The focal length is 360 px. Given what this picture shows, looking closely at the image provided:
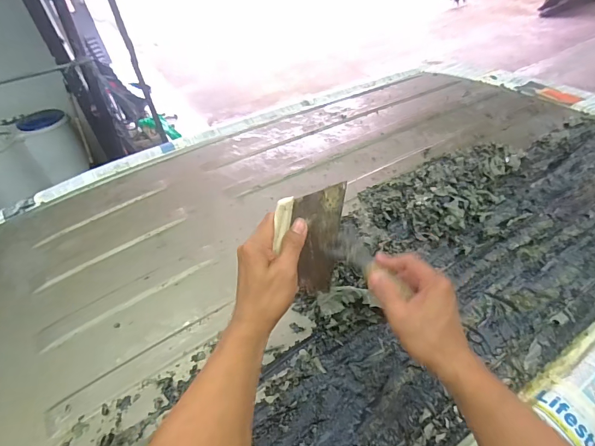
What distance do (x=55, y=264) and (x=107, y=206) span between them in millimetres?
180

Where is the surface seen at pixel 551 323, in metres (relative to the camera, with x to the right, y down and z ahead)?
(0.374, 0.148, 0.514)

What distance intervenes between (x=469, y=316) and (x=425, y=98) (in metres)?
0.79

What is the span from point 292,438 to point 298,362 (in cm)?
9.7

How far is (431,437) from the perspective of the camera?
16.62 inches

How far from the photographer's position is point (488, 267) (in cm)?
59.6

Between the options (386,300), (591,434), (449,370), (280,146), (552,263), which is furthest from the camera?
(280,146)

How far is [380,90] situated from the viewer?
1.24m

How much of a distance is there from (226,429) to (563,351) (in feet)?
1.59

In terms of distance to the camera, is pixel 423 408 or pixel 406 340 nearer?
pixel 406 340

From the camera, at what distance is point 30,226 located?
2.835 ft

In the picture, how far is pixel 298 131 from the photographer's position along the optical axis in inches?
40.41

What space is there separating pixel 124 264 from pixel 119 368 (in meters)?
0.22

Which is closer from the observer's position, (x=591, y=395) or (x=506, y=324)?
(x=591, y=395)

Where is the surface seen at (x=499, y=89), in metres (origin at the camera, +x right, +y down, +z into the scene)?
(0.623, -0.406, 1.129)

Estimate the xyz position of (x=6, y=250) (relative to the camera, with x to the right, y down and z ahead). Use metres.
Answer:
(-0.628, 0.062, 0.800)

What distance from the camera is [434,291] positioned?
360 millimetres

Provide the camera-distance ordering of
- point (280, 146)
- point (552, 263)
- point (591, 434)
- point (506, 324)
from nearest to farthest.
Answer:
point (591, 434) → point (506, 324) → point (552, 263) → point (280, 146)

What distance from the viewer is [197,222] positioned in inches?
29.78

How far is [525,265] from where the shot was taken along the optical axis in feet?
1.96

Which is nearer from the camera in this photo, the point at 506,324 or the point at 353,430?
the point at 353,430

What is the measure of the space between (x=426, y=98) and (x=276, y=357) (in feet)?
3.06

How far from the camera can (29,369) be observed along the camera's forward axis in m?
0.55
